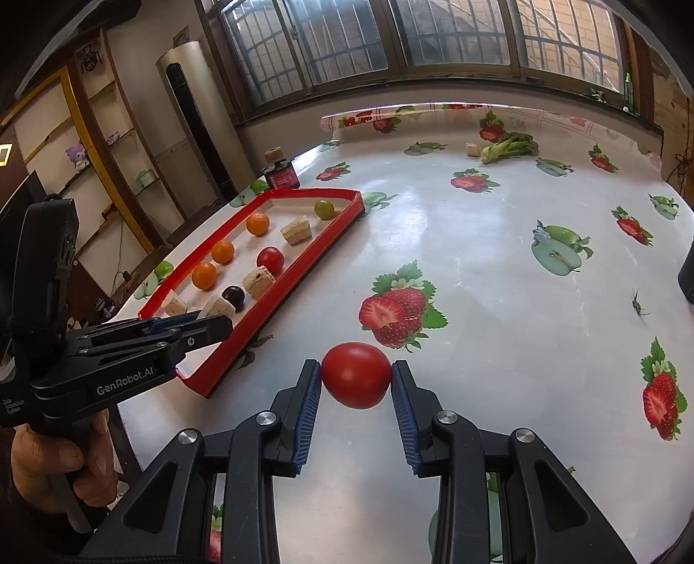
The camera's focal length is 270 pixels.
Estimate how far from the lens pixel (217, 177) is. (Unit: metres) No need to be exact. 1.67m
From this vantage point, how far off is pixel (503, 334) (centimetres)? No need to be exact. 18cm
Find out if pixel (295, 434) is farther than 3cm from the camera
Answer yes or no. Yes
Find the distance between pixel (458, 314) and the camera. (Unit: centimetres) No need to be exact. 21cm
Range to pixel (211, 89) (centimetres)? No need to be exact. 126cm
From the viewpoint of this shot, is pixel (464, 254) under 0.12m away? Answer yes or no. No
